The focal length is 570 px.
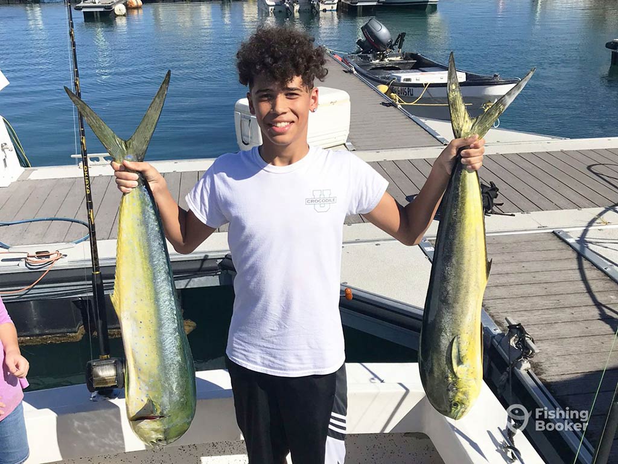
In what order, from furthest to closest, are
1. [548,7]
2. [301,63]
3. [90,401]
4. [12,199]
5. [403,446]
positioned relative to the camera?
[548,7] > [12,199] > [403,446] > [90,401] > [301,63]

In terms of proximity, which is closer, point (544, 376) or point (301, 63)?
point (301, 63)

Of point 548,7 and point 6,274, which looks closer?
point 6,274

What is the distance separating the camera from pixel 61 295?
14.5ft

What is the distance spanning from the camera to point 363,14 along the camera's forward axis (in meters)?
40.3

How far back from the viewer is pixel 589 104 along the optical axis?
18.2 metres

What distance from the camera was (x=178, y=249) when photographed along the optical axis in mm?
1900

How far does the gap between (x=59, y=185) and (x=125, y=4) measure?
4149cm

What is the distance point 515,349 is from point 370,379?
3.86 feet

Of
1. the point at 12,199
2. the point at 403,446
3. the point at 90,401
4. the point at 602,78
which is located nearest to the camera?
the point at 90,401

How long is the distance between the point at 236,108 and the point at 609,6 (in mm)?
43145

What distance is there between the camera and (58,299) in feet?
15.0

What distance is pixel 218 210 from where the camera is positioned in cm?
175

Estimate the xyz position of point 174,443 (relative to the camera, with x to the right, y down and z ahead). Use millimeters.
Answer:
(-655, 1032, 2775)

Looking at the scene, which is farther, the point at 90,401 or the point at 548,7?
the point at 548,7

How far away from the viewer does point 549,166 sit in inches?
240

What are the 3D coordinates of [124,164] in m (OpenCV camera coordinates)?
(-0.54, -0.20, 1.66)

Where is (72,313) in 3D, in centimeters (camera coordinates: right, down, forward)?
(-195, 68, 471)

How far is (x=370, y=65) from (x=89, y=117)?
558 inches

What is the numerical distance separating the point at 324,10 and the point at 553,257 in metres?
41.1

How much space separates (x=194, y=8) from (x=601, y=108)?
34.3 m

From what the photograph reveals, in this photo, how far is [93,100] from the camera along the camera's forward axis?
731 inches

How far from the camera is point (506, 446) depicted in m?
2.24
